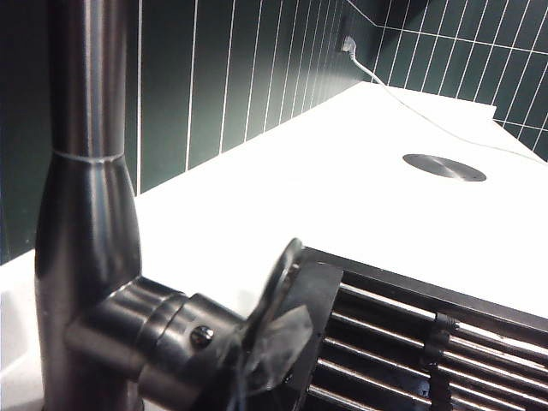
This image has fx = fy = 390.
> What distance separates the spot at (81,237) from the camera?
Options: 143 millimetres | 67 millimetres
143 millimetres
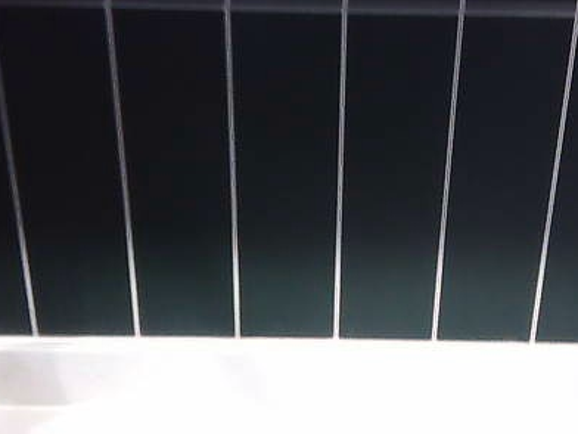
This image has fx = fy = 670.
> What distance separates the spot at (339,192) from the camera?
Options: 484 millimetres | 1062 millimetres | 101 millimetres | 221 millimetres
484 millimetres
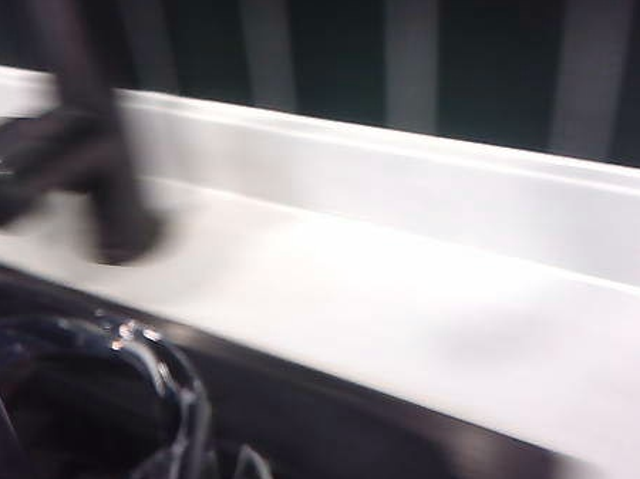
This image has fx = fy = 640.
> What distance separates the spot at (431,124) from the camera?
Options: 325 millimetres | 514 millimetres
325 millimetres
